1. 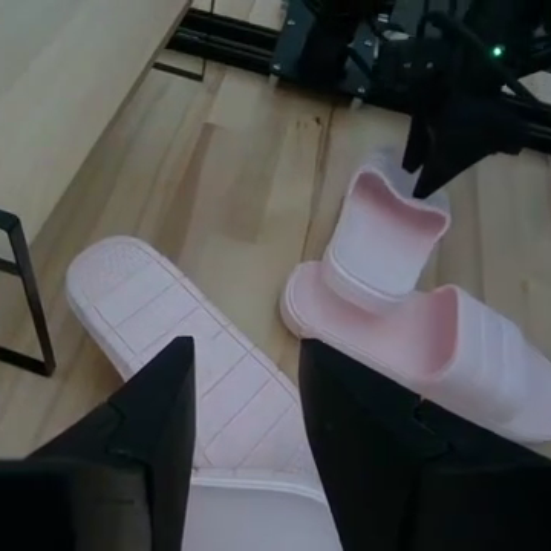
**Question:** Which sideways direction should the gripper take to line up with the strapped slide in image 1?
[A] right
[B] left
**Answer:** A

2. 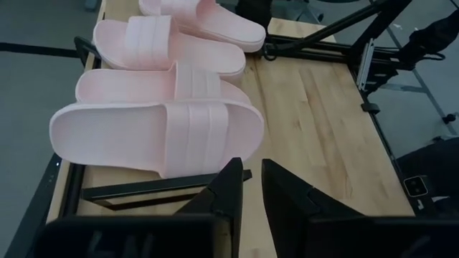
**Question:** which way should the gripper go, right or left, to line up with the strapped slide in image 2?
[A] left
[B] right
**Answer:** A

